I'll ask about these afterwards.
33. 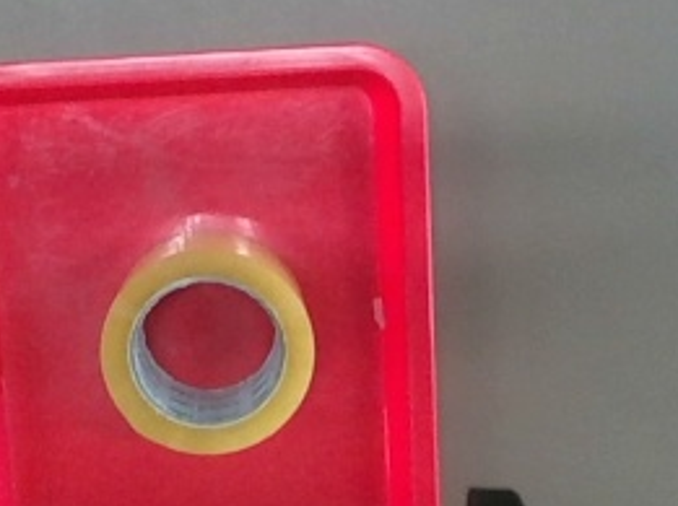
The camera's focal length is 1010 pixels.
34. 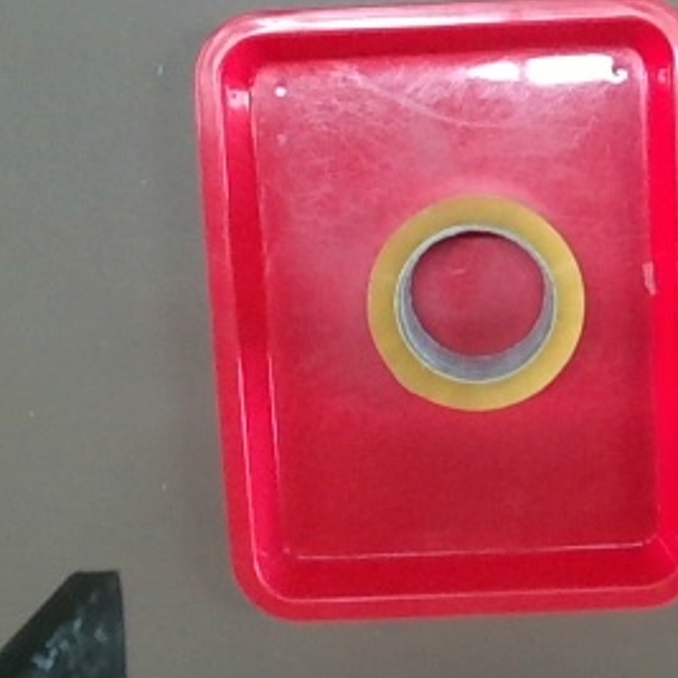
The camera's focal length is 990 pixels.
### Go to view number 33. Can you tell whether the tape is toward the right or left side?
left

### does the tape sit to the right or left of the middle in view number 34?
right

